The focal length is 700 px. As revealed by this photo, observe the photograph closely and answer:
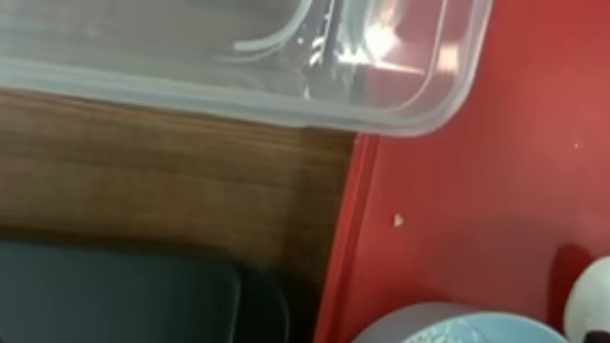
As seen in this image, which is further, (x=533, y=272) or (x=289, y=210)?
(x=533, y=272)

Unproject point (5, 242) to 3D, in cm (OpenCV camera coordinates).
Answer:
(-11.0, 2.6, 25.7)

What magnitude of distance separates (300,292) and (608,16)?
0.18 metres

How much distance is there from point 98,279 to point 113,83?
0.12 m

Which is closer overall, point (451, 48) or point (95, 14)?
point (451, 48)

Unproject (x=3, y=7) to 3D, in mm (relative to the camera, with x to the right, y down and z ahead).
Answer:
(-107, -58, 243)

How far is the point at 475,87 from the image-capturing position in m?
0.30

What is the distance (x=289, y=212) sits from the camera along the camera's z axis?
0.29 m

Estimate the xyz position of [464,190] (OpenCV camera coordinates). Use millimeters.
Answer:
(69, 8, 304)

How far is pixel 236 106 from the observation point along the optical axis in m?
0.17

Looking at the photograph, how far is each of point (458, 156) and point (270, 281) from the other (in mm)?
95

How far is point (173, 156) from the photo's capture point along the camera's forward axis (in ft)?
0.89

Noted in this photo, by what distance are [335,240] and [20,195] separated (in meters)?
0.12

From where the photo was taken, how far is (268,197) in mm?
284

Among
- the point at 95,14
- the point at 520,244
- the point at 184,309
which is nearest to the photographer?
the point at 95,14

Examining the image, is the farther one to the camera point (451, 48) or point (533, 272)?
point (533, 272)

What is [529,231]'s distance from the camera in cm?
31.6

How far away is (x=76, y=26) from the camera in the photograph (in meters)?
0.25

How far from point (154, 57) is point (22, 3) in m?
0.05

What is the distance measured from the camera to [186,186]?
0.28 metres

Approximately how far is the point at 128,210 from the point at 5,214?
4.4 cm

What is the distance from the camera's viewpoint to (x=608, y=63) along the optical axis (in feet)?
1.03

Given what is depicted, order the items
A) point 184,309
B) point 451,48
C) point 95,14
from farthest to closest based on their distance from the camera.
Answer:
point 184,309, point 95,14, point 451,48
